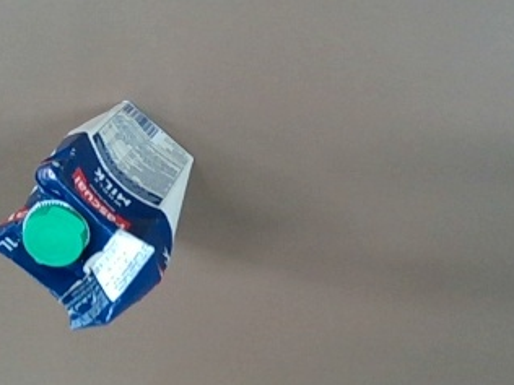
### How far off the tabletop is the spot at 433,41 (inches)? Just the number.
0.0

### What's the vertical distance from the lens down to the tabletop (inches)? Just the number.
19.0

